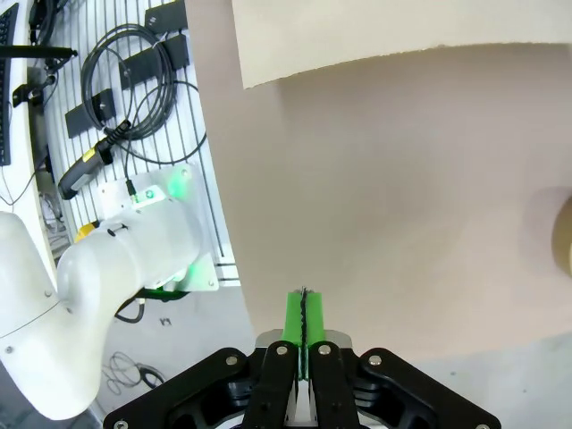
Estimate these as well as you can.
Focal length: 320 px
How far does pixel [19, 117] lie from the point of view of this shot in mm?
About 548 mm.
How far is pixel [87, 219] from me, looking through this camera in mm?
About 647 mm.
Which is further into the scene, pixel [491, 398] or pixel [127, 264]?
Pixel [491, 398].
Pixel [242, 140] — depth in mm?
About 364 mm.
